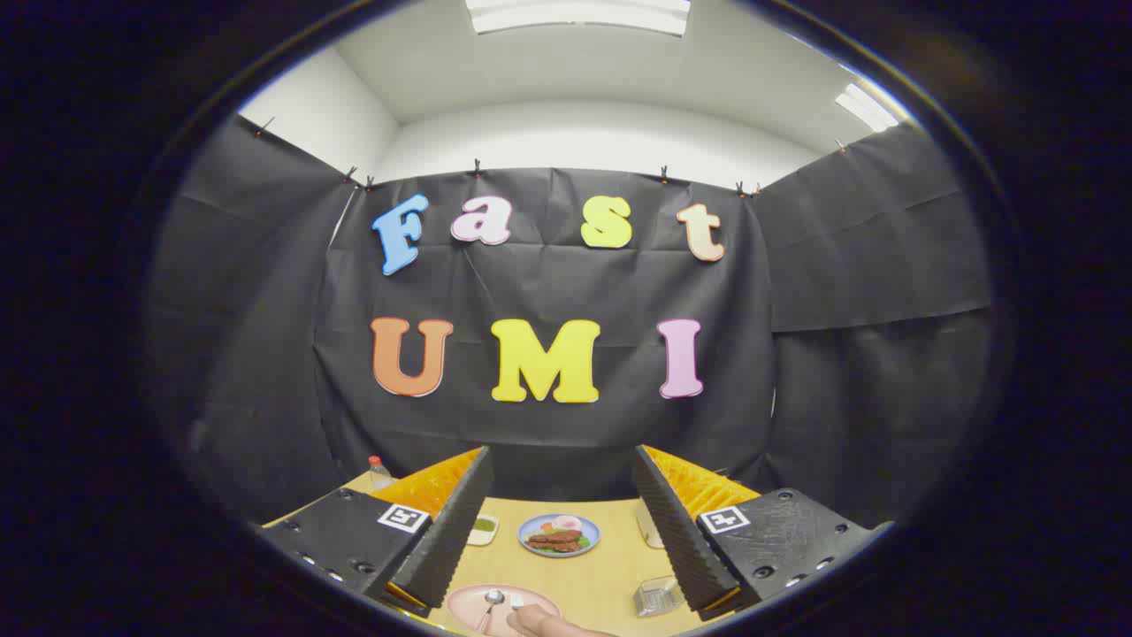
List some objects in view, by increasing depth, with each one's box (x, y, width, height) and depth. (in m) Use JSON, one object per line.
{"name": "orange letter", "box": [371, 318, 82, 79], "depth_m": 0.827}
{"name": "blue letter", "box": [371, 194, 57, 82], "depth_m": 0.871}
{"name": "yellow letter", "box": [491, 319, 109, 84], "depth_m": 0.881}
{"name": "pink letter", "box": [451, 196, 61, 49], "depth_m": 0.894}
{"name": "pink letter", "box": [657, 319, 46, 80], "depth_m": 0.900}
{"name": "black cloth", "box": [315, 169, 458, 331], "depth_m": 0.937}
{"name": "yellow letter", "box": [581, 196, 51, 52], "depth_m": 0.947}
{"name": "orange letter", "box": [677, 204, 47, 57], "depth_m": 0.988}

